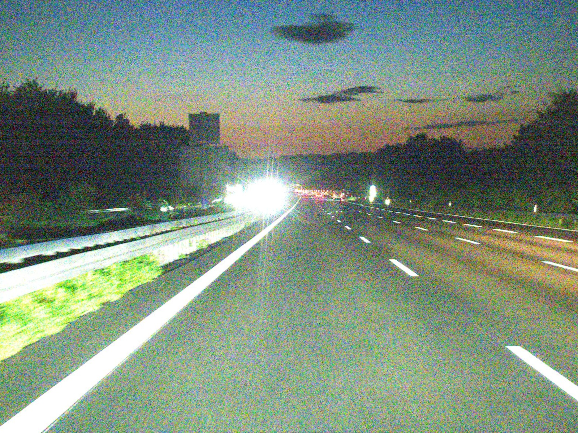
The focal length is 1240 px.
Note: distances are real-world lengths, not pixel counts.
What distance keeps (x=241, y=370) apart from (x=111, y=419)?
8.32 ft

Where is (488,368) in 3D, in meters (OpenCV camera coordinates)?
(1.80, 1.37, 11.14)

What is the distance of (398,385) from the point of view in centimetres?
1022

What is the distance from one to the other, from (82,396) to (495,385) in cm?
332

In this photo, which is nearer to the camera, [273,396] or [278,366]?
[273,396]

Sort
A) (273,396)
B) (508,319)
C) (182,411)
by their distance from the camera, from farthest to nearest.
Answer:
(508,319) → (273,396) → (182,411)

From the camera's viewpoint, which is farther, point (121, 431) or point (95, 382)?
point (95, 382)

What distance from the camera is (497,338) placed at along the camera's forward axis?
1360cm

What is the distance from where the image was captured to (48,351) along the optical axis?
40.2ft

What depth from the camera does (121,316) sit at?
15702 mm

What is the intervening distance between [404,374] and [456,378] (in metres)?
0.49

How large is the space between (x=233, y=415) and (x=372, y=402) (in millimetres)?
1144

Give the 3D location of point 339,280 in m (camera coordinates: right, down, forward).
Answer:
(0.93, 1.17, 22.74)

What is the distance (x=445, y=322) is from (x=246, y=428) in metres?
7.24

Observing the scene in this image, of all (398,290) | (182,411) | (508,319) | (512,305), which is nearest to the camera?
(182,411)

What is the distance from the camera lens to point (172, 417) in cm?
863

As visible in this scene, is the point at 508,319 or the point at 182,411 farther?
the point at 508,319

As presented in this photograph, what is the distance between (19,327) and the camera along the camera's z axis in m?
12.3

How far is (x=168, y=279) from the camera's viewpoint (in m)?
22.5

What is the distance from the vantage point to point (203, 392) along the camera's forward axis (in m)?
9.72

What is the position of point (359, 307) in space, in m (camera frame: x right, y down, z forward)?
(0.98, 1.27, 17.25)

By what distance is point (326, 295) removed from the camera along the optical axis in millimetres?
19122

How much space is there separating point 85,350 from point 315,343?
7.95ft
